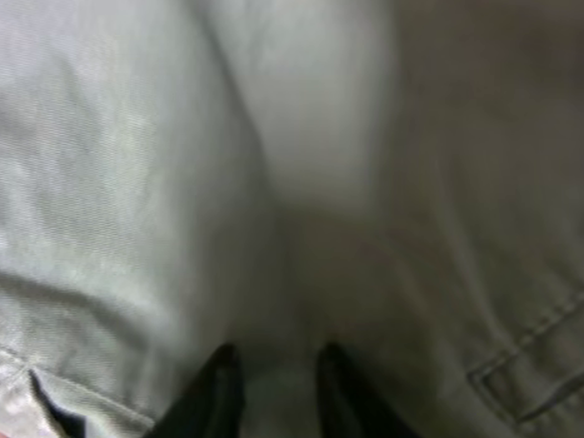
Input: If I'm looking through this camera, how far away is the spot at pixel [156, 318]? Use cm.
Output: 10.2 centimeters
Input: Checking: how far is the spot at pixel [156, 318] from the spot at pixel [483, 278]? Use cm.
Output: 7.8 centimeters
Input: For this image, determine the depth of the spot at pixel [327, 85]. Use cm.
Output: 9.0 centimeters
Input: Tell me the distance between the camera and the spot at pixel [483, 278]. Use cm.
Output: 8.9 centimeters
